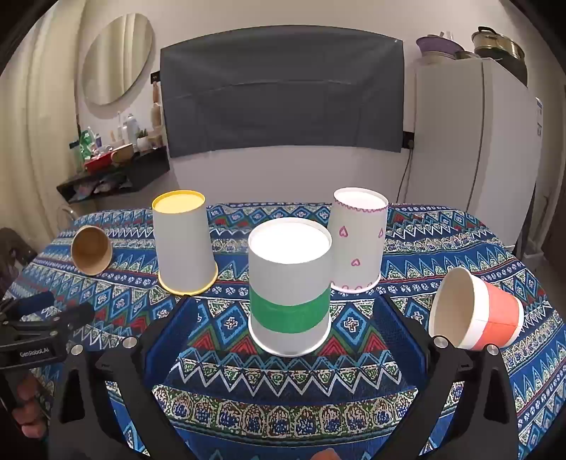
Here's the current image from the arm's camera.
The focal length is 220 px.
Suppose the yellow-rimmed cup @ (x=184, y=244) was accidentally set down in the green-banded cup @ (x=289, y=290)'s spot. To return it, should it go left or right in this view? Left
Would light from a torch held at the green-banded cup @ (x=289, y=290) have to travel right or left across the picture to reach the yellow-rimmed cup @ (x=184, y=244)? Left
